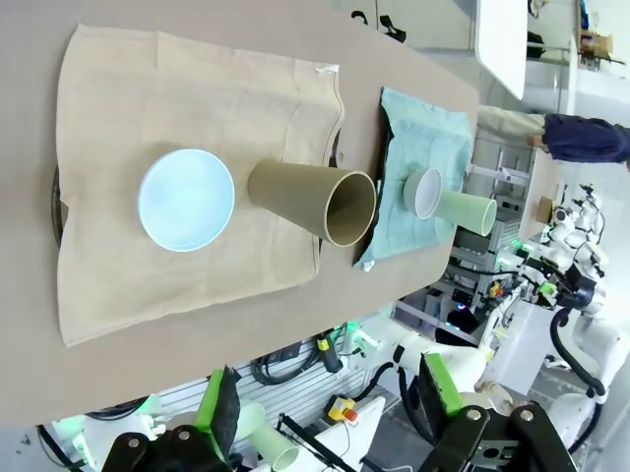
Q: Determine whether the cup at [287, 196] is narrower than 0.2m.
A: yes
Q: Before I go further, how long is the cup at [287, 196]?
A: approx. 0.165m
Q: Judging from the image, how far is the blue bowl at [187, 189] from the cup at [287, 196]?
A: approx. 0.115m
